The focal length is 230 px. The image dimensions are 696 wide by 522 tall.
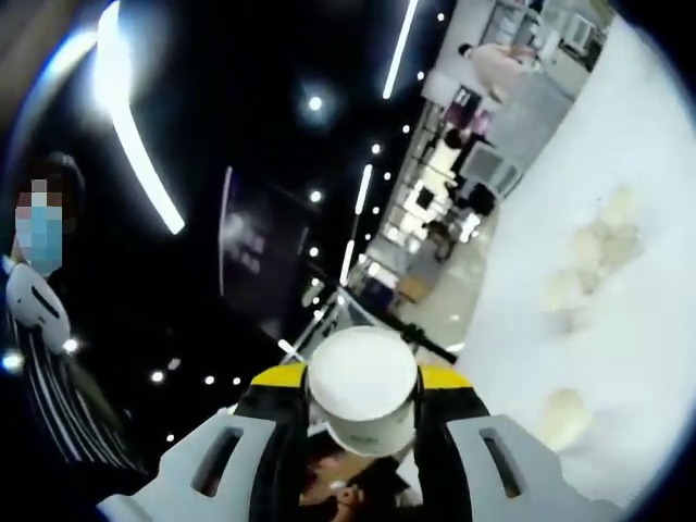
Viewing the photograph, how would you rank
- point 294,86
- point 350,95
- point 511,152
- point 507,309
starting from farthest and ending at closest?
point 350,95, point 294,86, point 511,152, point 507,309

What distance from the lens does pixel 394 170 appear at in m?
5.736

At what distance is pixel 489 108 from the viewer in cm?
211.3

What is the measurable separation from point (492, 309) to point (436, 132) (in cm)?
556.9

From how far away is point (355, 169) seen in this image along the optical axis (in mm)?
4386

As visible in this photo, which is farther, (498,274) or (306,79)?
(306,79)

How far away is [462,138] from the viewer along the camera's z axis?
200.8 centimetres

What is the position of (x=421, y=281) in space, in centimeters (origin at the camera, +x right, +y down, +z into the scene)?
(150.8, 39.6, 552.8)

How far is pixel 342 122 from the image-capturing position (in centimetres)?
326.5

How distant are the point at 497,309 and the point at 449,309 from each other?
337.2cm

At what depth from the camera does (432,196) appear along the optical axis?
464.6cm

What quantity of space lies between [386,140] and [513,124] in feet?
14.432

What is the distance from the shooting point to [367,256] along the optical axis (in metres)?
6.464

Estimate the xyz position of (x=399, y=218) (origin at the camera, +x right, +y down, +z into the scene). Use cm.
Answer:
(106.9, -126.1, 606.7)

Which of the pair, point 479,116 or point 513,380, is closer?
point 513,380

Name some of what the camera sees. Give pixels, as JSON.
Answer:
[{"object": "grouped cups", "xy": [594, 246]}, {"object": "table", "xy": [641, 327]}, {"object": "single cup", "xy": [566, 418]}]

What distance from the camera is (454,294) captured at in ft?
12.898

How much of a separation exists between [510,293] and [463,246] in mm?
5037
